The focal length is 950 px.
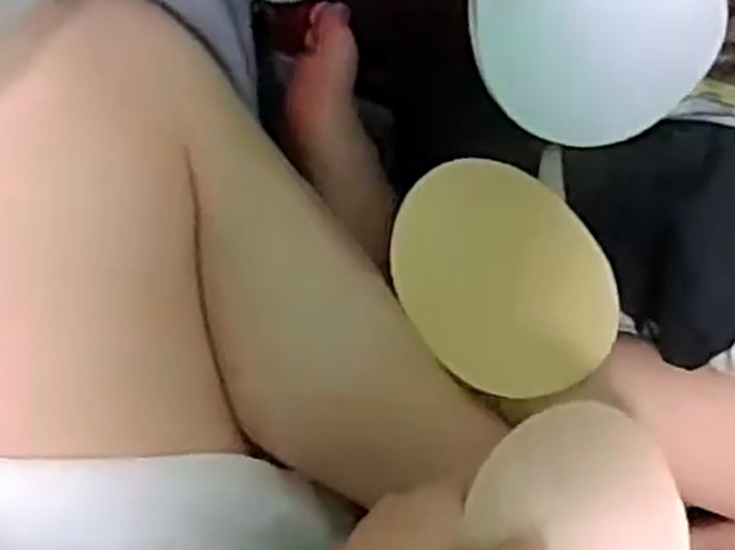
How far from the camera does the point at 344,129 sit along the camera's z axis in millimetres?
525

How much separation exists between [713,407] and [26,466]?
0.34 metres

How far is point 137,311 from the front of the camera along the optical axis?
1.341ft

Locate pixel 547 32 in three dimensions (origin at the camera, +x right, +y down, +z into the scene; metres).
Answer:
(0.087, -0.117, 0.453)

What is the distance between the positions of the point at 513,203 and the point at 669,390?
0.455ft

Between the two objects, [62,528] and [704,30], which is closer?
[62,528]

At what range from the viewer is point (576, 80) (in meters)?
0.46

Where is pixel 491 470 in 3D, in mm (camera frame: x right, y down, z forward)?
(52, 82, 397)

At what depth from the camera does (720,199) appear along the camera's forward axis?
1.488ft

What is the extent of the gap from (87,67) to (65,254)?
7.3 centimetres

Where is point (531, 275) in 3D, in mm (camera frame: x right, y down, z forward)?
(83, 0, 472)

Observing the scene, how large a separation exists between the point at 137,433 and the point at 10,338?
0.07m

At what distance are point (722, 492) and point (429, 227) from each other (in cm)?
21.1

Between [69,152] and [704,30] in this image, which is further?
[704,30]

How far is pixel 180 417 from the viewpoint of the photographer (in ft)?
1.40

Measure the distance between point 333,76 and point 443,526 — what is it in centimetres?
25.5

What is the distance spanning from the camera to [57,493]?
0.40 metres

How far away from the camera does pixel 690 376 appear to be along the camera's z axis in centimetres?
51.0

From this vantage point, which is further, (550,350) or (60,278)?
(550,350)

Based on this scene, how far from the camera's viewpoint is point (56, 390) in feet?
1.30

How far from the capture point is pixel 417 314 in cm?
47.3
